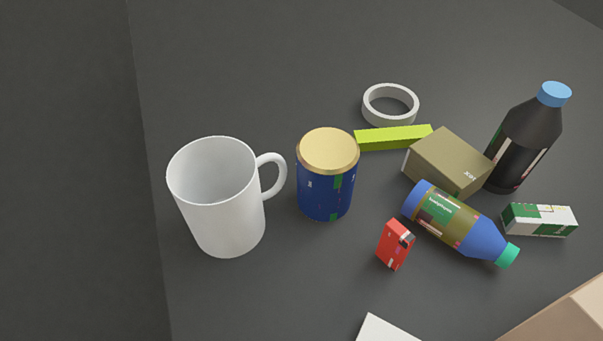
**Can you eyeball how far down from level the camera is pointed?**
51 degrees

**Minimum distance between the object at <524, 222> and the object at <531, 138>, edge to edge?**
34 mm

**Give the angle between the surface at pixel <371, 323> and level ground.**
0 degrees

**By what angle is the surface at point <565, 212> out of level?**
0 degrees

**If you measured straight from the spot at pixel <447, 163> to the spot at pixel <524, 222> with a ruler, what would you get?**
114 mm

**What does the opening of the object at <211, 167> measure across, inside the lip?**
92 mm

